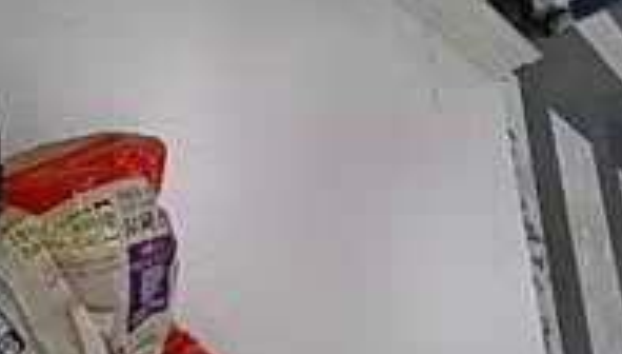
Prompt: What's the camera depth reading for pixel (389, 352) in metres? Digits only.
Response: 0.42

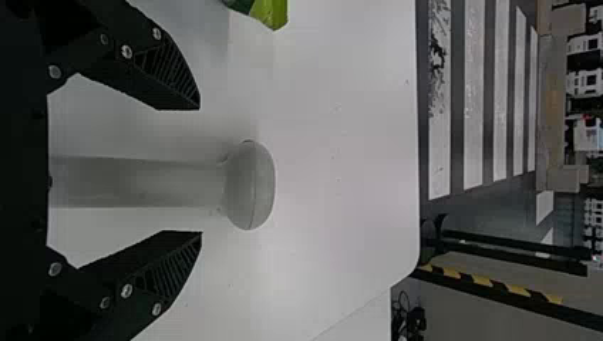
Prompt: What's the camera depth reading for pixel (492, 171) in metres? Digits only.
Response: 3.44

